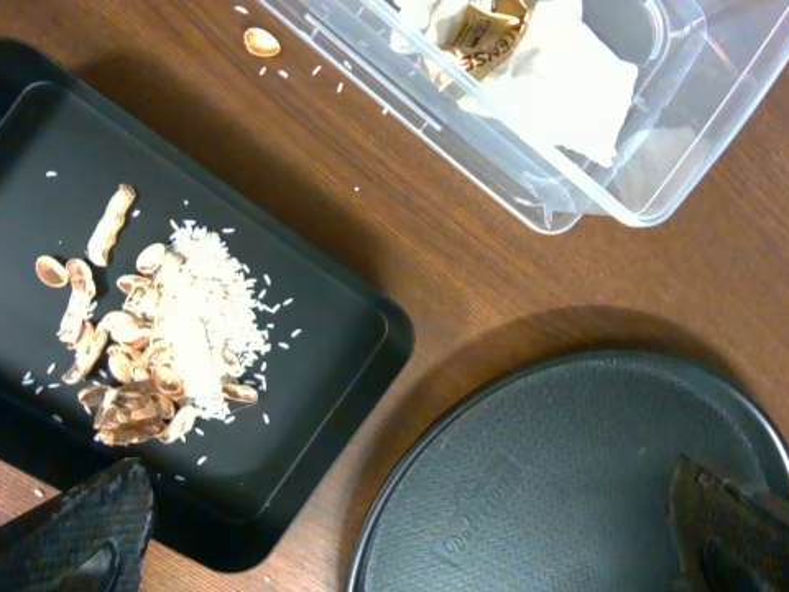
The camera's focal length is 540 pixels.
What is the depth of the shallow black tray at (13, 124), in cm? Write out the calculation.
Physical size ≈ 18.8 cm
Opposite edges: (3, 459), (207, 173)
Size in pixels = √((207 - 3)² + (459 - 173)²) = 351 px
Depth = focal length × physical size / size in pixels = 540 × 18.8 / 351 = 28.9 cm
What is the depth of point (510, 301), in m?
0.366
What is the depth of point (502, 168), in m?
0.348
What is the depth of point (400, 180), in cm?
34.2
